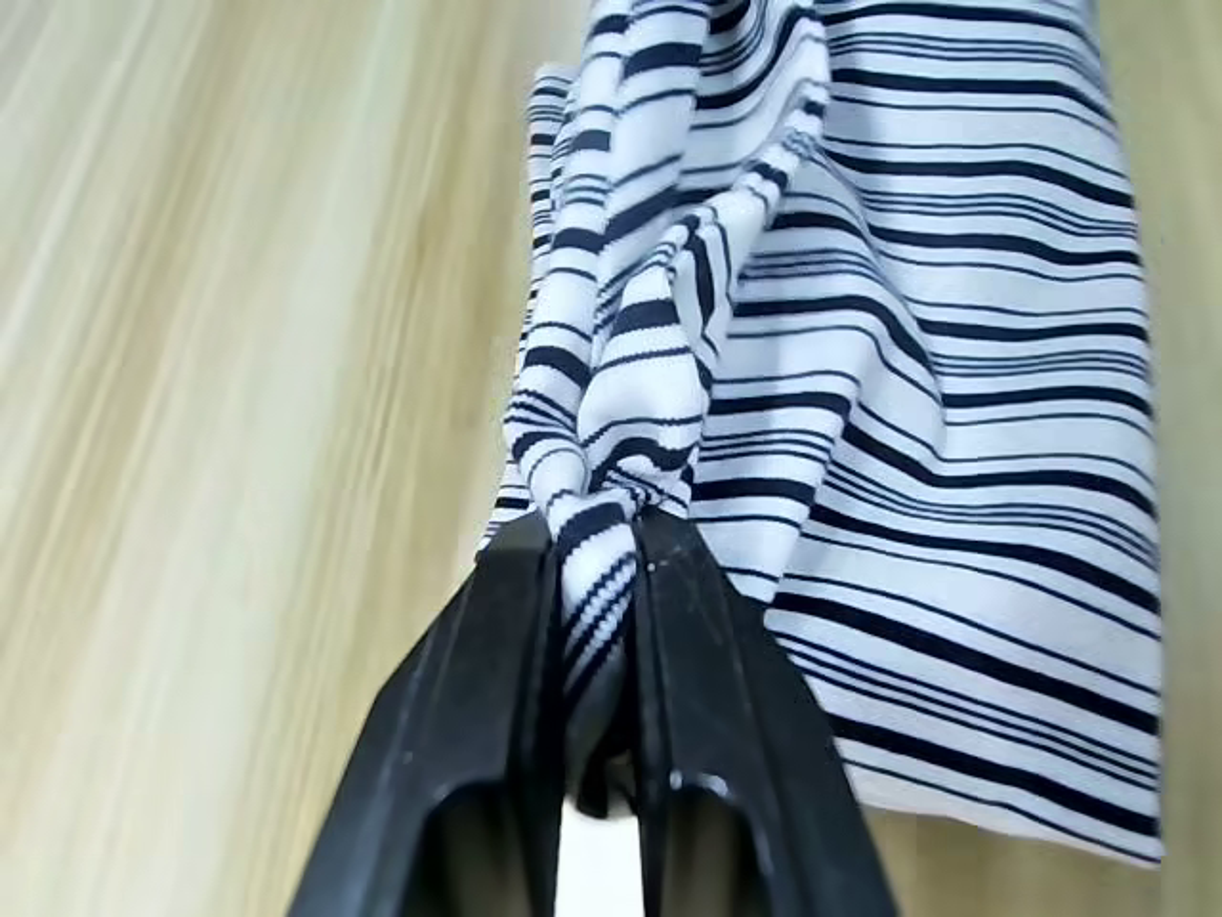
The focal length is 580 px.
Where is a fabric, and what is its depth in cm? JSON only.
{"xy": [837, 306], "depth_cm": 12.3}
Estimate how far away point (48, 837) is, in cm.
18.5
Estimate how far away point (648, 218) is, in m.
0.115
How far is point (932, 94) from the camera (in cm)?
14.0
